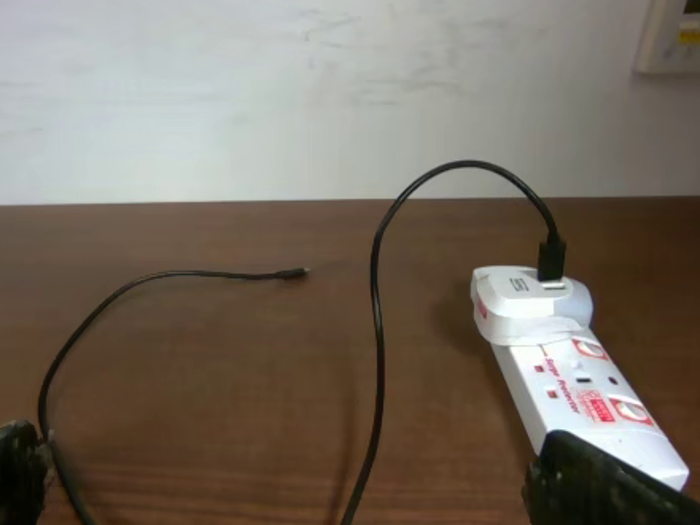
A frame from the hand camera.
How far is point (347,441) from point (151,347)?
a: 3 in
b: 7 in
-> b
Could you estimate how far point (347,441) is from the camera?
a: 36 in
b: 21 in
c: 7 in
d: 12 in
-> d
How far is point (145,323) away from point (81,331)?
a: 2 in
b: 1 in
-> a
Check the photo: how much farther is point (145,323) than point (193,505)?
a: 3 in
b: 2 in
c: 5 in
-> c
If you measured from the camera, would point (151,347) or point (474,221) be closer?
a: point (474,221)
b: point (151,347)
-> b
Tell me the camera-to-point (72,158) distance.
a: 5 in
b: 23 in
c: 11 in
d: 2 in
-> b
